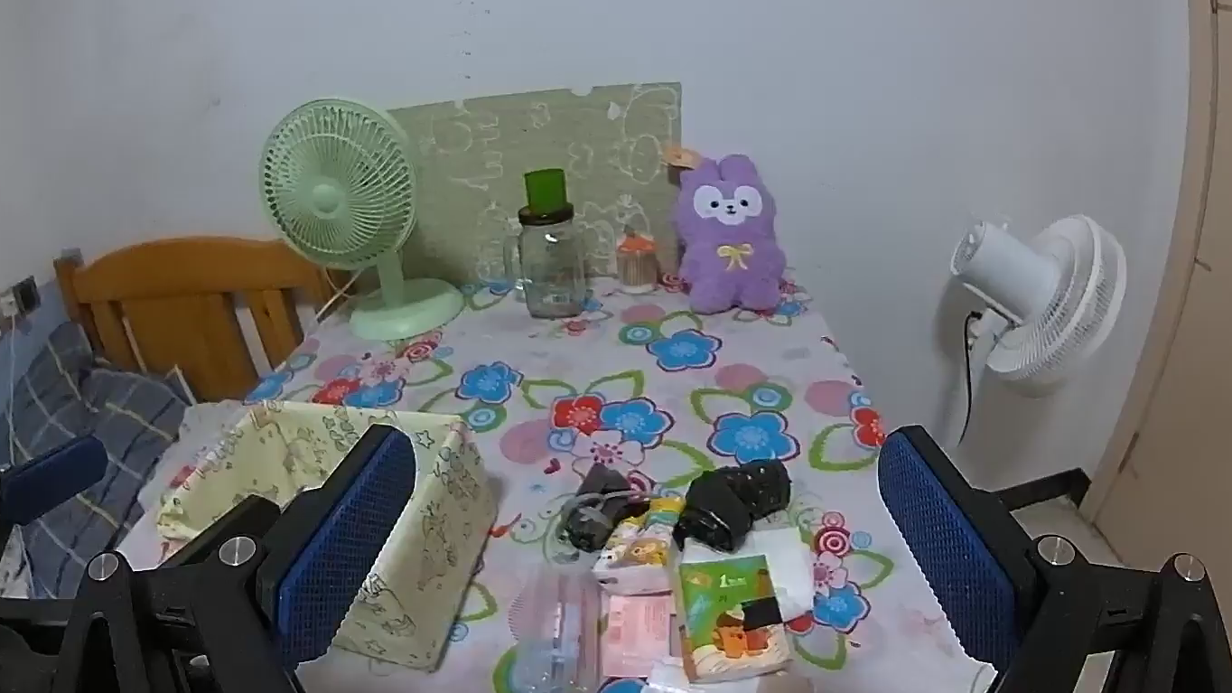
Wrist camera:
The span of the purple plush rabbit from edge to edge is 12.1 centimetres.
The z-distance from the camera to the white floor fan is 63.5 centimetres.
